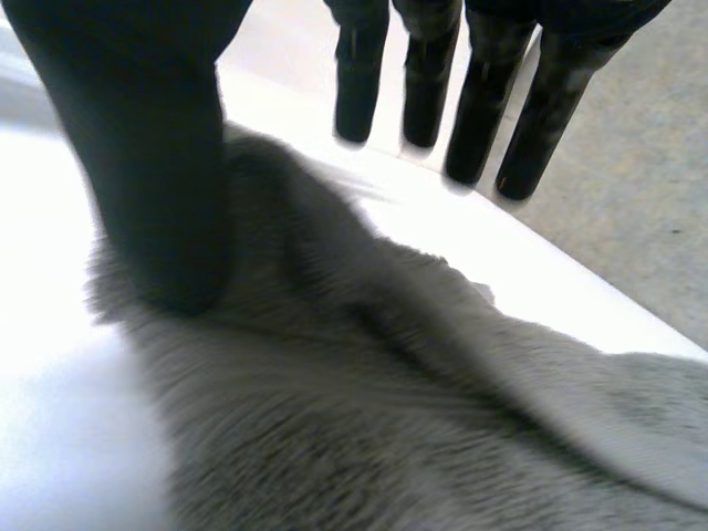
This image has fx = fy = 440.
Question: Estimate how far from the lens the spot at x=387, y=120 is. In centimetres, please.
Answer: Approx. 71.4 centimetres.

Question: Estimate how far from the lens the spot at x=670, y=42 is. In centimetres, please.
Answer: Approx. 56.7 centimetres.

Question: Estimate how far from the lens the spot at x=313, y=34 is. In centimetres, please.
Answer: Approx. 58.1 centimetres.

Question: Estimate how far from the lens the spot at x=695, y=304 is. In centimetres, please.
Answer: Approx. 51.2 centimetres.

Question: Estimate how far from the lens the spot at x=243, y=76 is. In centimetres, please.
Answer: Approx. 58.2 centimetres.

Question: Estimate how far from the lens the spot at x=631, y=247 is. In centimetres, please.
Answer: Approx. 57.2 centimetres.

